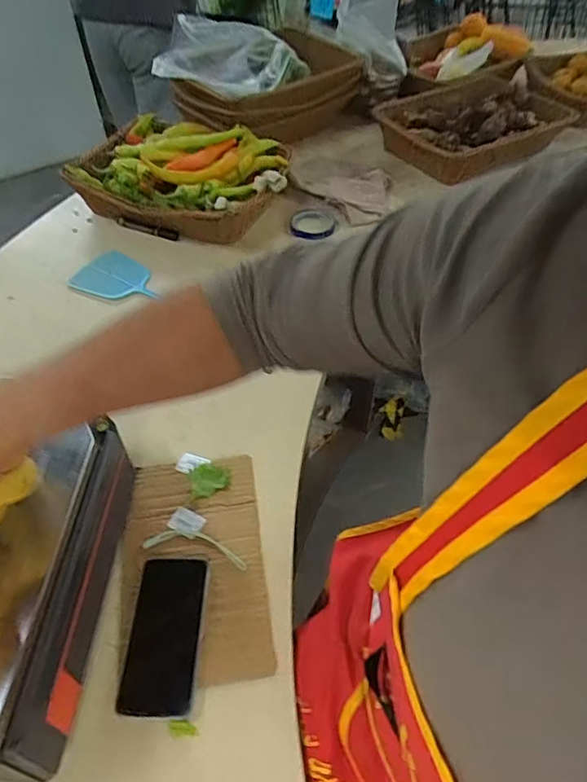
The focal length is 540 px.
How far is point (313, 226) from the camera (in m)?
1.060
